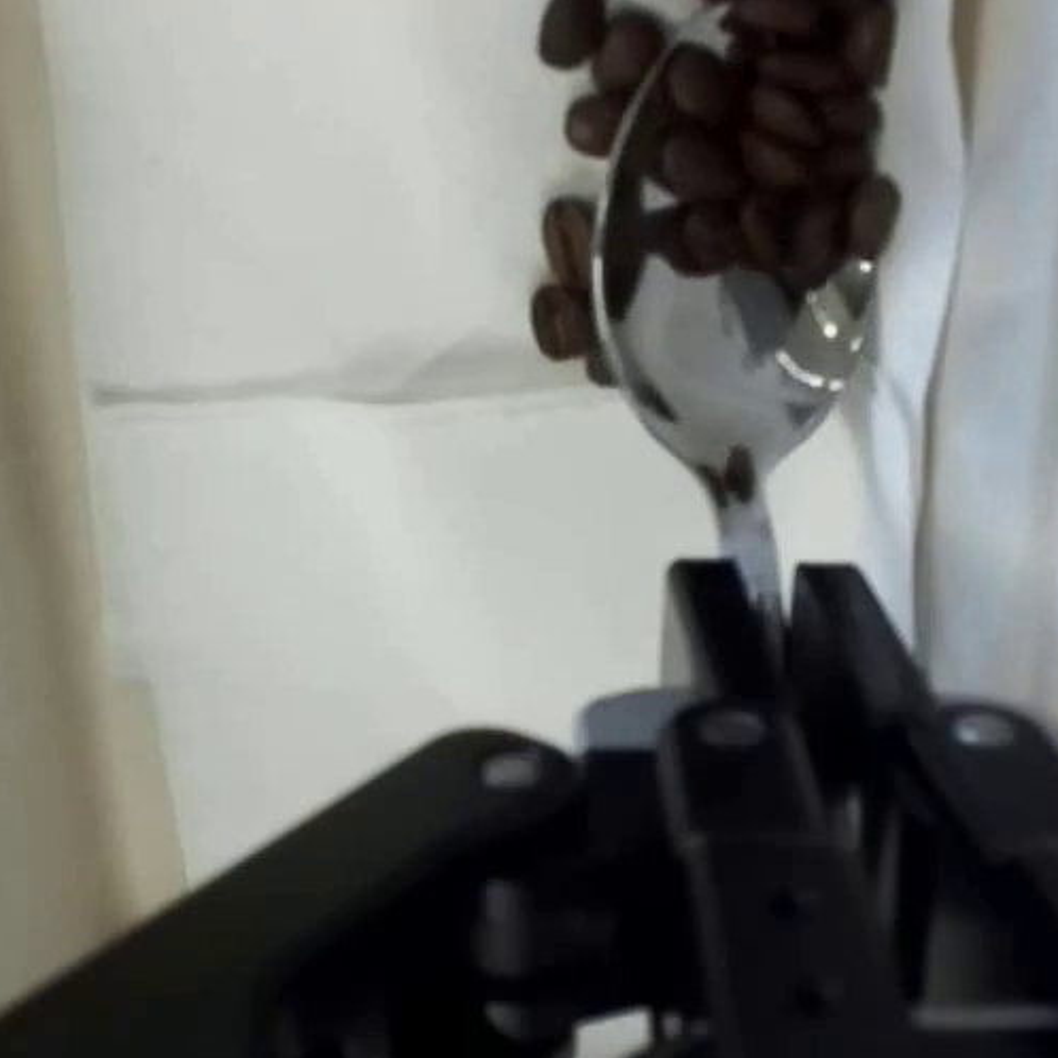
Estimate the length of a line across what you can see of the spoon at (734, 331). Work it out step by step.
Actual size ~ 3.3 cm
Edges: (624, 396), (859, 259)
Size in pixels = sqrt((859 - 624)**2 + (396 - 259)**2) = 272 px
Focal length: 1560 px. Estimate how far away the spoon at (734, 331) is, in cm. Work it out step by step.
Depth = focal length * actual size / size in pixels = 1560 * 3.3 / 272 = 18.9 cm
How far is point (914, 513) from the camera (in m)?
0.206
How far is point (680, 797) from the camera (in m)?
0.118
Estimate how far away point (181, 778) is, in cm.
24.1
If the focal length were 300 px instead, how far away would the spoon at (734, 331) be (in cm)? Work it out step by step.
Depth = focal length * actual size / size in pixels = 300 * 3.3 / 272 = 3.6 cm
